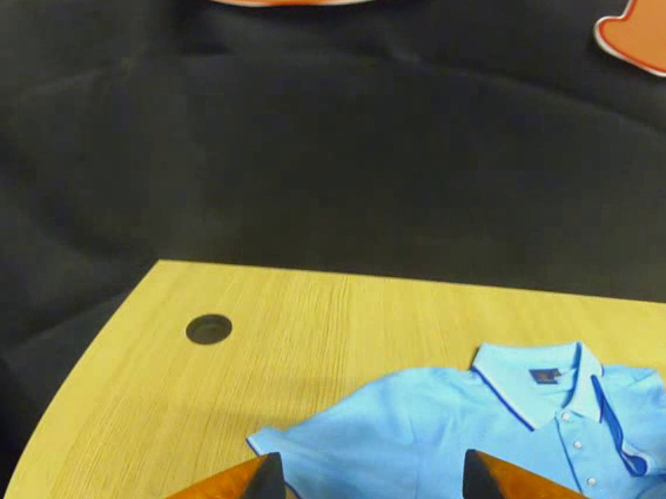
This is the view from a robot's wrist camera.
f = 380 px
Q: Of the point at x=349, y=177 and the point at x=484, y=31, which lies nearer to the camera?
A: point at x=484, y=31
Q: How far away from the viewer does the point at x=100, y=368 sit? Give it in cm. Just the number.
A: 34.0
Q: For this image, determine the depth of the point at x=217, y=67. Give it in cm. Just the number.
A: 33.6
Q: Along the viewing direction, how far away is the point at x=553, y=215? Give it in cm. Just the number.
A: 40.3
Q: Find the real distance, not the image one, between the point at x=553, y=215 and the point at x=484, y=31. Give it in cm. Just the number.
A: 26.2
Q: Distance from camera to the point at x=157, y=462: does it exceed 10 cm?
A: Yes
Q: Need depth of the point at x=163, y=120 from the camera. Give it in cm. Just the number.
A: 37.7
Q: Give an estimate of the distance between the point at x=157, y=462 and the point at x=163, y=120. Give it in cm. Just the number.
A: 39.1
